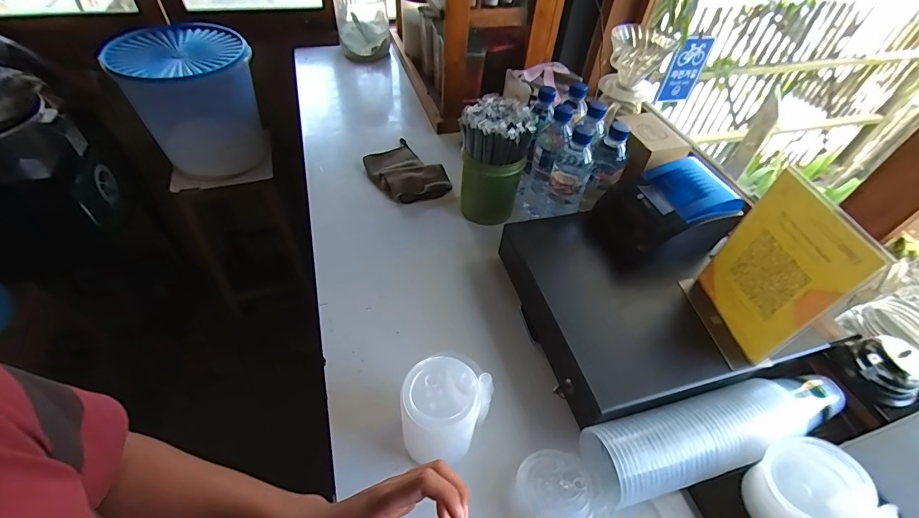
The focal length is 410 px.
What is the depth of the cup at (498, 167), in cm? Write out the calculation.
Endpoints: (507, 98), (470, 221)
Real size ≈ 24.0 cm
Size in the image = √((507 - 470)² + (221 - 98)²) = 128 px
Depth = focal length × real size / size in the image = 410 × 24.0 / 128 = 76.9 cm
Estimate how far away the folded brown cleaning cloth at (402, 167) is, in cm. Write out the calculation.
Endpoints: (384, 193), (442, 165)
Real size ≈ 13.9 cm
Size in the image = √((442 - 384)² + (193 - 165)²) = 64 px
Depth = focal length × real size / size in the image = 410 × 13.9 / 64 = 89.0 cm
